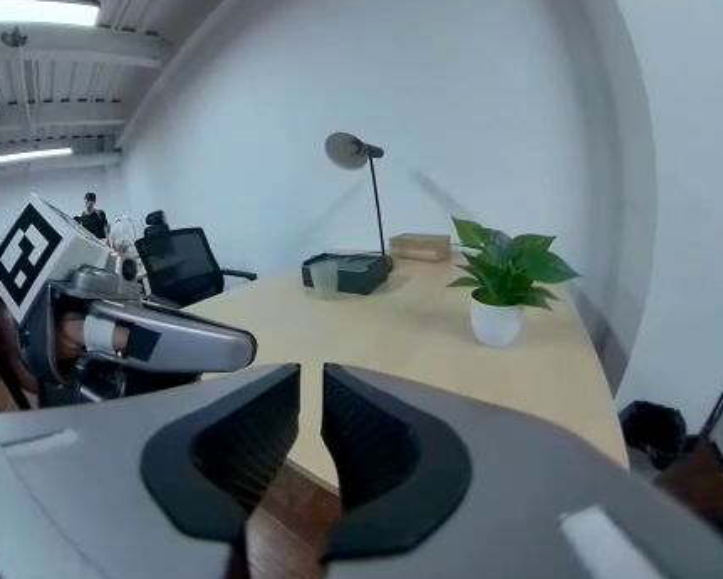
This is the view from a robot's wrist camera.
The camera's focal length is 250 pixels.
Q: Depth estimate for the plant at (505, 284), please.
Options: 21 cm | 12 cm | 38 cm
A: 38 cm
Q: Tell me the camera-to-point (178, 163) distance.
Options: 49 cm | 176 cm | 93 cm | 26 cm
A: 176 cm
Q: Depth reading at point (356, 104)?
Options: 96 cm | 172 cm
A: 96 cm
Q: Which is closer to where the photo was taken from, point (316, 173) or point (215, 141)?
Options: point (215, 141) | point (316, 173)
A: point (316, 173)
